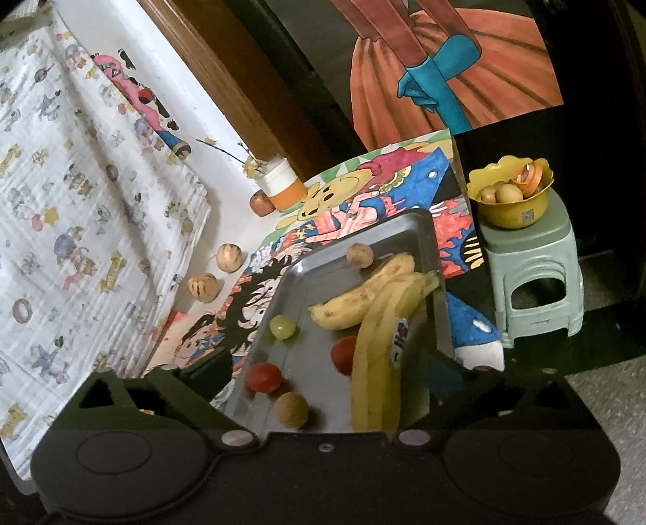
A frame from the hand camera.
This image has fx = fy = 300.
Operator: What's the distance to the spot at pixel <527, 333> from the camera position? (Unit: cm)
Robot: 67.9 cm
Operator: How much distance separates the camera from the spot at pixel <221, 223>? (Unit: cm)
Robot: 64.3 cm
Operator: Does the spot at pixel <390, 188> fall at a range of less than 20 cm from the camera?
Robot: Nope
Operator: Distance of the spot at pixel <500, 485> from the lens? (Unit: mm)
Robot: 36 mm
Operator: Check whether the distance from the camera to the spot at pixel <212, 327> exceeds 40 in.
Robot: Nope
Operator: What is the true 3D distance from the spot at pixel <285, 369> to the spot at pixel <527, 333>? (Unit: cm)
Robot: 71.2 cm
